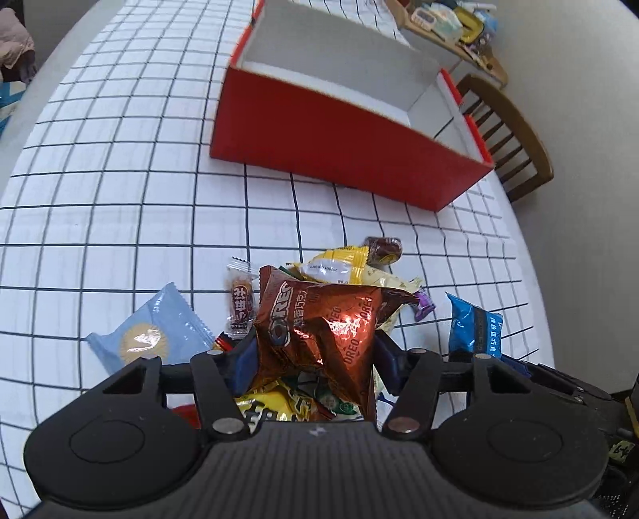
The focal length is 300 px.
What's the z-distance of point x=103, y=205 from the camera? ~21.2 cm
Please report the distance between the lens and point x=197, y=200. ~25.0 cm
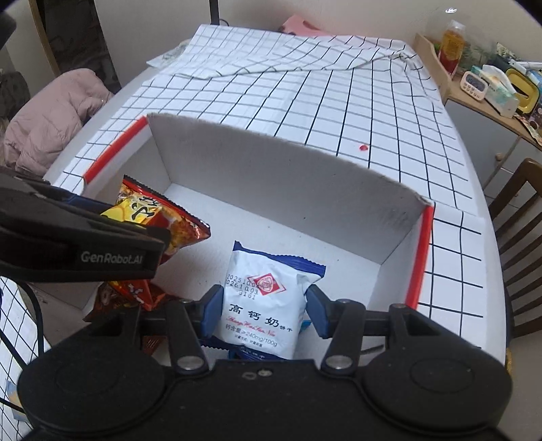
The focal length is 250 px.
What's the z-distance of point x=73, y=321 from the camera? ~17.8 cm
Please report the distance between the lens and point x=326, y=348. ~21.1 cm
